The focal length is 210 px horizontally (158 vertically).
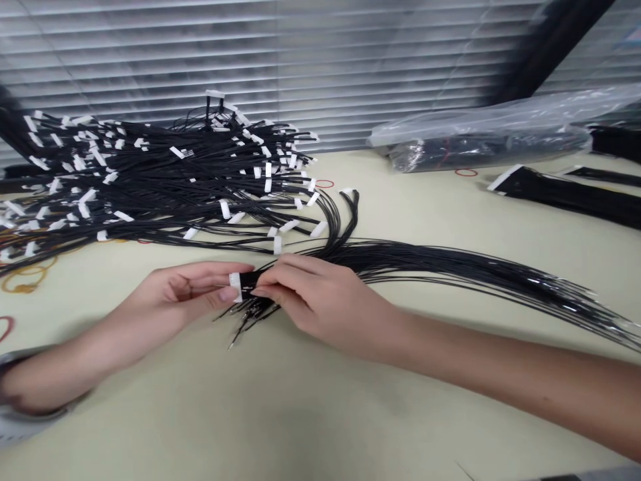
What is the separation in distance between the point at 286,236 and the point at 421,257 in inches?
5.99

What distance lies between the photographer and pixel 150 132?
30.5 centimetres

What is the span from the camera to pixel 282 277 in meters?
0.150

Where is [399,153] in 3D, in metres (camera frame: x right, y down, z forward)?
(0.148, -0.227, 0.471)

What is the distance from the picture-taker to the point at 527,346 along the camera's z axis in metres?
0.181

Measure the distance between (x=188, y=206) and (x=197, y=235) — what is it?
0.080 metres

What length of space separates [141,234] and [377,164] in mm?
468

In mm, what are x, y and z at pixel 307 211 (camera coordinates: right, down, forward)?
(-22, -56, 317)

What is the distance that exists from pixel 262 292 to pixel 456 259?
0.211 metres

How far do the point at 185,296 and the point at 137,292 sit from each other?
4.1 centimetres

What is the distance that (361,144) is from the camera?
0.548 m

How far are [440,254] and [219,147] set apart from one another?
14.70 inches

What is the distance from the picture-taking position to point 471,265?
0.262 metres

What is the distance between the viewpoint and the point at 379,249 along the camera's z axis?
0.864 ft

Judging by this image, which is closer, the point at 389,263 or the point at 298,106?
the point at 389,263

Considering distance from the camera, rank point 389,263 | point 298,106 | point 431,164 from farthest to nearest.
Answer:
1. point 298,106
2. point 431,164
3. point 389,263

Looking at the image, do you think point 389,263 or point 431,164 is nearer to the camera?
point 389,263

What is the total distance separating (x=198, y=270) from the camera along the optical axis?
5.90 inches

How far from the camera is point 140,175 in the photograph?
10.77 inches

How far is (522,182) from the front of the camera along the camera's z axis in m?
0.396

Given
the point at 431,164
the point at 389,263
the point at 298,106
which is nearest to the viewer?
the point at 389,263

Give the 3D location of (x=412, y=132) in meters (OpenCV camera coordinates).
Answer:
(0.154, -0.252, 0.425)
